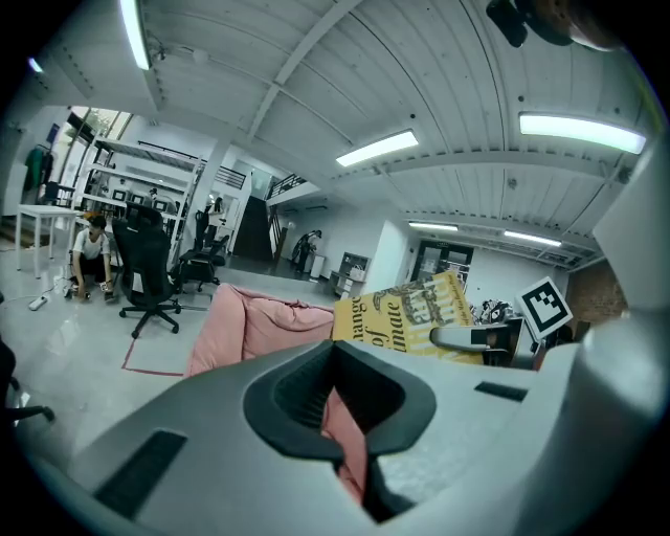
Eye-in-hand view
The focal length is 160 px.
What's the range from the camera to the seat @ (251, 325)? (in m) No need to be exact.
0.53 metres.

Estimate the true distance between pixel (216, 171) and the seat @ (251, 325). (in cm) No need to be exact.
287 centimetres.

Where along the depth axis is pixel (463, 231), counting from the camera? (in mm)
3604 millimetres.

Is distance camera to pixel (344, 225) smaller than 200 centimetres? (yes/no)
No.

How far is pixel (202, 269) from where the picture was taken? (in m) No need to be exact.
1.57 metres.

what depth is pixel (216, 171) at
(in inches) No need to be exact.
81 inches.

